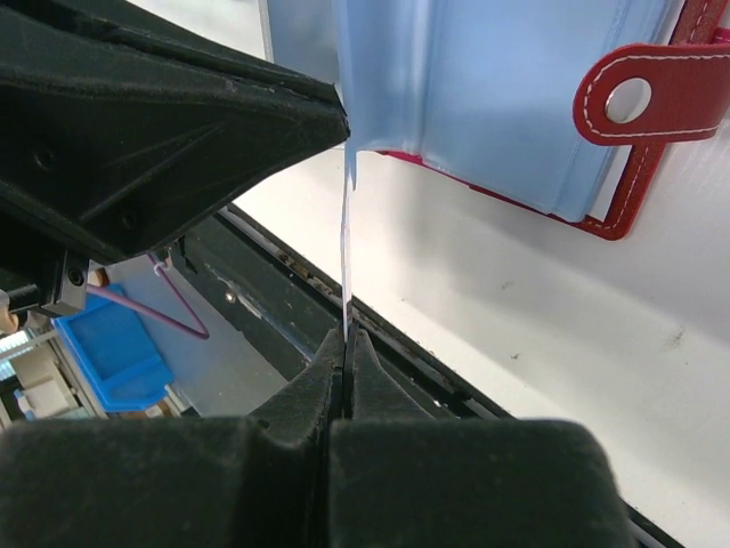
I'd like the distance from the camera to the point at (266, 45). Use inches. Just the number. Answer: 6.2
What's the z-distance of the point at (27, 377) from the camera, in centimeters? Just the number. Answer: 220.4
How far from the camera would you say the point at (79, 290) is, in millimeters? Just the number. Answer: 131
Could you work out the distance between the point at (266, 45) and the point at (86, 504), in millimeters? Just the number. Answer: 162
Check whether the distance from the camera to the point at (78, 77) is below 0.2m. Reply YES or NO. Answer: YES
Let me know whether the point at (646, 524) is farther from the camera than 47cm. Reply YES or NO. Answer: NO
